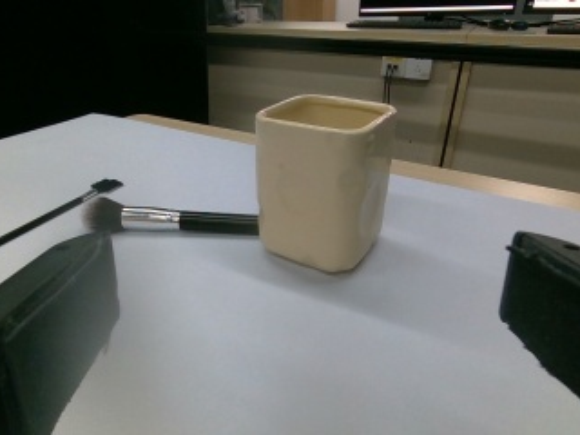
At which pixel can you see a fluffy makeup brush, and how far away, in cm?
(162,218), 33.1 cm

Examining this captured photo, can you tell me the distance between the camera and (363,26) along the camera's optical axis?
1.545 m

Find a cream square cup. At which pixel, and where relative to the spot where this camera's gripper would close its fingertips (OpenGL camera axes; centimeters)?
(325, 182), offset (1.8, 2.9, -13.7)

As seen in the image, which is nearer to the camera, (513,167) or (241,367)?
(241,367)

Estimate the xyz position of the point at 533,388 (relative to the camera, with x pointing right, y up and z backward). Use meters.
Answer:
(0.125, -0.088, -0.207)

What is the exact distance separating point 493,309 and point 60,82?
4.766 feet

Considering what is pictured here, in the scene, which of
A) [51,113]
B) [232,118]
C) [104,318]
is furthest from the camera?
[232,118]

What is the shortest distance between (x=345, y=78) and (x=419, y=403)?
1.473m

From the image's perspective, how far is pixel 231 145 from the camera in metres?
0.537

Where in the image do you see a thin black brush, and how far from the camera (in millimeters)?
(38,220), 355 millimeters

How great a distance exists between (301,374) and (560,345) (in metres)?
0.157

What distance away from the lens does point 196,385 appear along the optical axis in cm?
20.6

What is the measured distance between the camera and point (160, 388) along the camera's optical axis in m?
0.203

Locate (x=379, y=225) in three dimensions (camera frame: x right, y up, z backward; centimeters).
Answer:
(7.1, -0.6, -31.6)

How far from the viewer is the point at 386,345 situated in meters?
0.232

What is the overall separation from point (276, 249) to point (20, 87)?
4.111ft

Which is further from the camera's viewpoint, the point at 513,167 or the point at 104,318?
the point at 513,167

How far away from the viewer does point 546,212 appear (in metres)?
0.375

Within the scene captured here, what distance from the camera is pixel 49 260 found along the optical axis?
71 millimetres

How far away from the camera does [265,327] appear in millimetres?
243
